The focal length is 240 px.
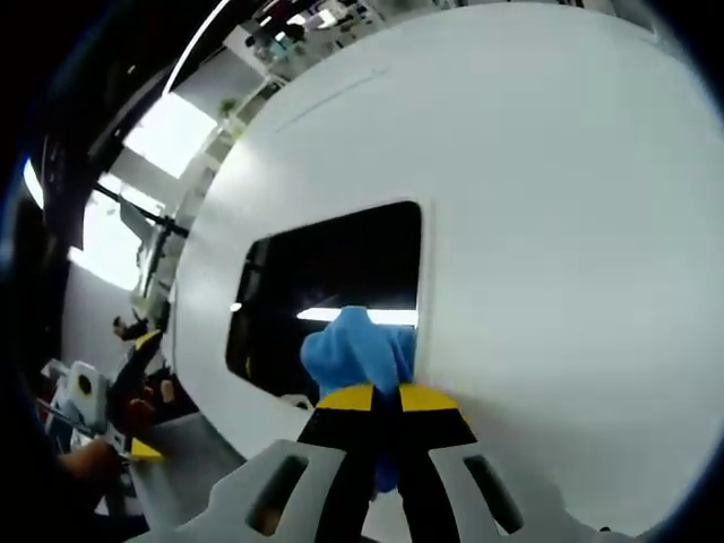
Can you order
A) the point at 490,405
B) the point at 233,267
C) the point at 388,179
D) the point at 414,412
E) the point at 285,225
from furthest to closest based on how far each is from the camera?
1. the point at 233,267
2. the point at 285,225
3. the point at 388,179
4. the point at 490,405
5. the point at 414,412

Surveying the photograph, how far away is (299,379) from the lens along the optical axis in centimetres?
16.6

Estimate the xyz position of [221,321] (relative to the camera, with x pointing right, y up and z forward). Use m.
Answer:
(-0.216, -0.062, 0.275)

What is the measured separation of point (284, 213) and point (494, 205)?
0.230m

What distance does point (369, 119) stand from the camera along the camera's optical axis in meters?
0.251

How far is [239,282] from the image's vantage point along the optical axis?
26.4cm

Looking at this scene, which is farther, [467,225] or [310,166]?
[310,166]

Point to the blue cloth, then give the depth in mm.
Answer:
[356, 348], 110 mm

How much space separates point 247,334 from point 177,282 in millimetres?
571

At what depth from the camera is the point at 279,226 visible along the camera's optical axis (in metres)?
0.261

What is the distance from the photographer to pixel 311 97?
43.2cm

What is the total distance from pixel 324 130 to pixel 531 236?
318 mm

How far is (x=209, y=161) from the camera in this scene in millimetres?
3337

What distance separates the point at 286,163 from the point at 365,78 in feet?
0.721

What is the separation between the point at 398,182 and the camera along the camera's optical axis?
0.186 m

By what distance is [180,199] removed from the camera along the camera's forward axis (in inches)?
126.64

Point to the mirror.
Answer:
(328, 277)

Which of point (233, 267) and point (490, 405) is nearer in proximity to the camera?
point (490, 405)

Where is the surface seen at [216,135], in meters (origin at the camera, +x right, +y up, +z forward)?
(-3.058, 2.706, 3.172)
